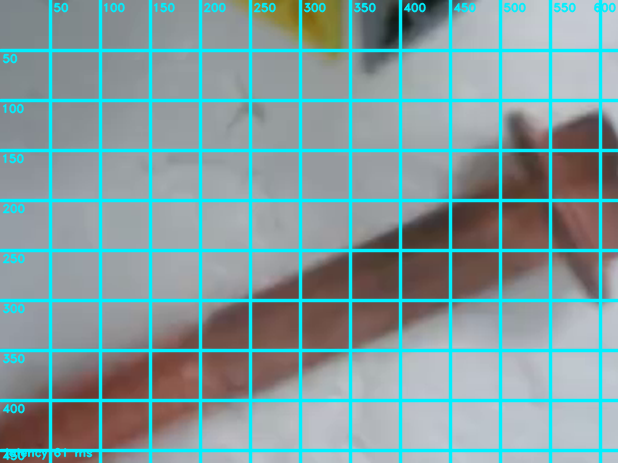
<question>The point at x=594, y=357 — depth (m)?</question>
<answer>0.150 m</answer>
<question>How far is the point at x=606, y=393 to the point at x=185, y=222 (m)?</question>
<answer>0.104 m</answer>
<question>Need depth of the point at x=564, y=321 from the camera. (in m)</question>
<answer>0.152 m</answer>
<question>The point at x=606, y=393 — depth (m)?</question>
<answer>0.149 m</answer>
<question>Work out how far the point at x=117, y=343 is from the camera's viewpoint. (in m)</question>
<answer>0.163 m</answer>
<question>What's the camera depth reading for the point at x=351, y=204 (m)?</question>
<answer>0.164 m</answer>
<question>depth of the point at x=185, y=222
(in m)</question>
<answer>0.168 m</answer>
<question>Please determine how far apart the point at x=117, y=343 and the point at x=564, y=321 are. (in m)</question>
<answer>0.102 m</answer>
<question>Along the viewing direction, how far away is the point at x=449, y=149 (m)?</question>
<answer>0.165 m</answer>
